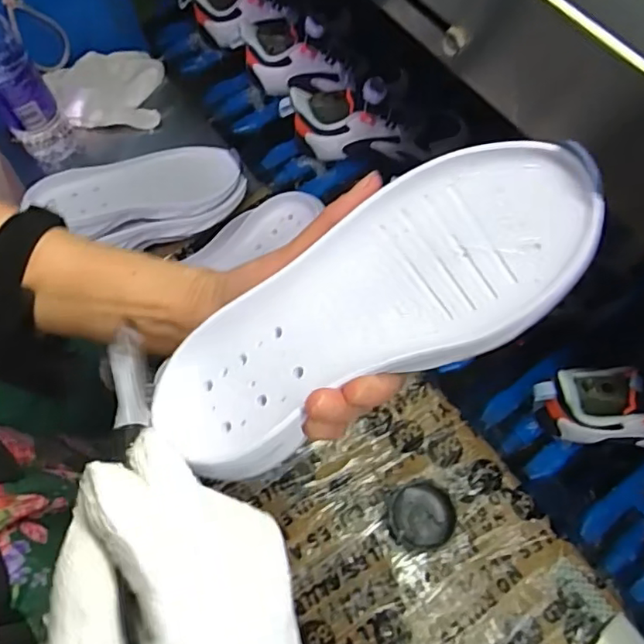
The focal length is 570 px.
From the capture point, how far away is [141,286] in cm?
31.6

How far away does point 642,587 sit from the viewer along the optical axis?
54.4 cm

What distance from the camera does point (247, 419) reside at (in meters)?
0.283

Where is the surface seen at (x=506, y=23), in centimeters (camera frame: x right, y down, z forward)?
(19.3, -31.2, 59.7)

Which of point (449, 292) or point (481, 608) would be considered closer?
point (449, 292)

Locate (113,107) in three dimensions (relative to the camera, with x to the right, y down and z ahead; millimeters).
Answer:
(-261, -269, 714)

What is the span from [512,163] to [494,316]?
0.069 metres

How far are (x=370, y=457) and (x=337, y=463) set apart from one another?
3.2cm

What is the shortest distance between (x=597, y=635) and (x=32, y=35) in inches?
33.40

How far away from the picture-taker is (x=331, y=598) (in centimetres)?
51.1

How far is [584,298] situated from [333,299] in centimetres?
46.8

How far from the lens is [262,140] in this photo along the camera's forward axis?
0.820 metres

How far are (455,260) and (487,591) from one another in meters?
0.375

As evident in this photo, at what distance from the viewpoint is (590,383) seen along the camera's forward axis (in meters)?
0.530

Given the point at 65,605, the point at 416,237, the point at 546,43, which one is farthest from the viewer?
the point at 546,43

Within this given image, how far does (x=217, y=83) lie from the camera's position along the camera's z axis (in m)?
0.787

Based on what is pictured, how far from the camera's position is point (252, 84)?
0.771m

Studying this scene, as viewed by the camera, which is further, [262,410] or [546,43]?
[546,43]

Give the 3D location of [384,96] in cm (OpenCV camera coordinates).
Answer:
(7.2, -26.1, 65.9)

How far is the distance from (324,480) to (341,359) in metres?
0.307

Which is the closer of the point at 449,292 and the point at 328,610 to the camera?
the point at 449,292

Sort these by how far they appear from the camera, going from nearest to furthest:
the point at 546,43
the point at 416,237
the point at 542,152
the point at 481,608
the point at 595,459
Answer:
1. the point at 542,152
2. the point at 416,237
3. the point at 481,608
4. the point at 546,43
5. the point at 595,459

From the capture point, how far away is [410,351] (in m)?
0.253
